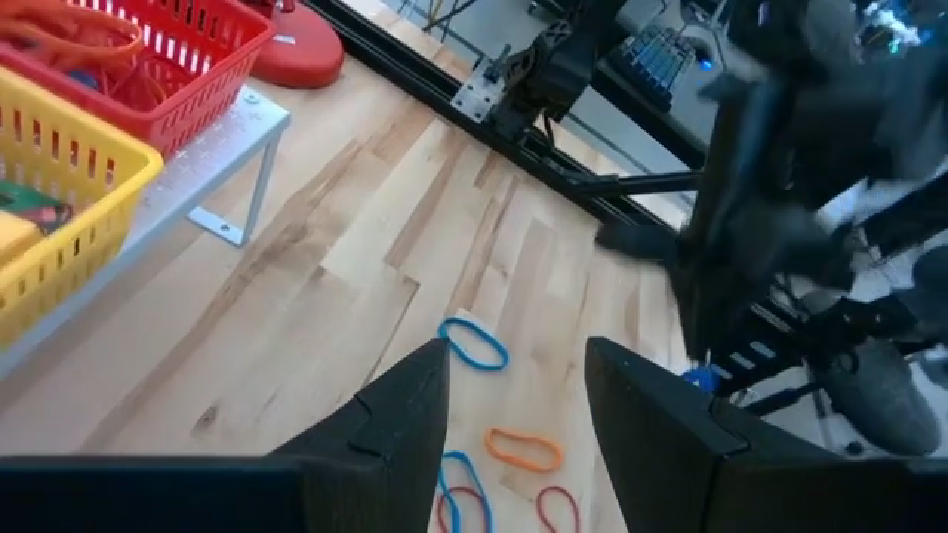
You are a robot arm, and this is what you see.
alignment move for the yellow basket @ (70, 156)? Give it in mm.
You'd go 168 mm left and 34 mm up.
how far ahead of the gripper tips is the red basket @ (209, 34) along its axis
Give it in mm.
Something like 201 mm.
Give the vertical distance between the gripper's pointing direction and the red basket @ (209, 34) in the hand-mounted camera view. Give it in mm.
Offset is 89 mm up.
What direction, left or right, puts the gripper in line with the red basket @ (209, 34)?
Pretty sure it's left.
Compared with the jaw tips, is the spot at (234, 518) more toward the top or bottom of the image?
The spot at (234, 518) is closer to the bottom edge than the jaw tips.
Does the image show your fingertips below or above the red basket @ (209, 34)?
The fingertips appear below the red basket @ (209, 34) in the image.
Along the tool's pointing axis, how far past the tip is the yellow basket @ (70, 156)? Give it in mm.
91 mm ahead.
